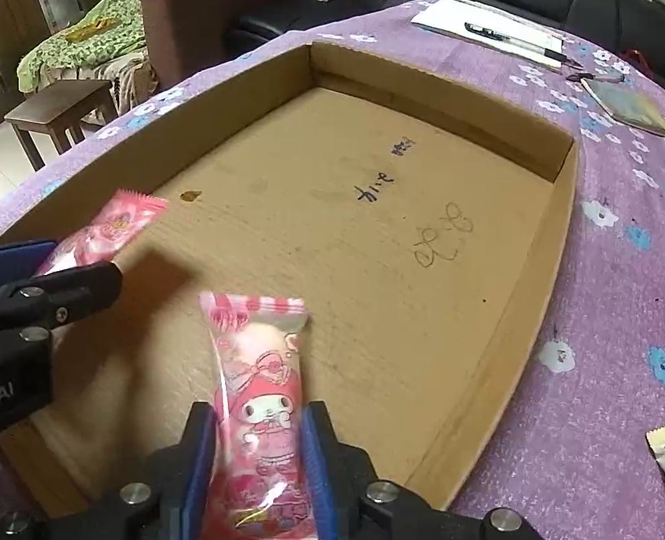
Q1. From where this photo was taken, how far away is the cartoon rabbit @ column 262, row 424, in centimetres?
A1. Around 11.4 cm

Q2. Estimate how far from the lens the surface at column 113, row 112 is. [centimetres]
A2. Around 110.7 cm

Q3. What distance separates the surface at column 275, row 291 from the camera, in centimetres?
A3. Around 17.2 cm

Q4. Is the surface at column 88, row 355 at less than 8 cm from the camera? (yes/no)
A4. No

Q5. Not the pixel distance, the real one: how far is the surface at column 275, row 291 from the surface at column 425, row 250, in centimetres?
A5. Around 7.4 cm

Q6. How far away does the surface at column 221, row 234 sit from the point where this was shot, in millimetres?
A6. Around 194 mm

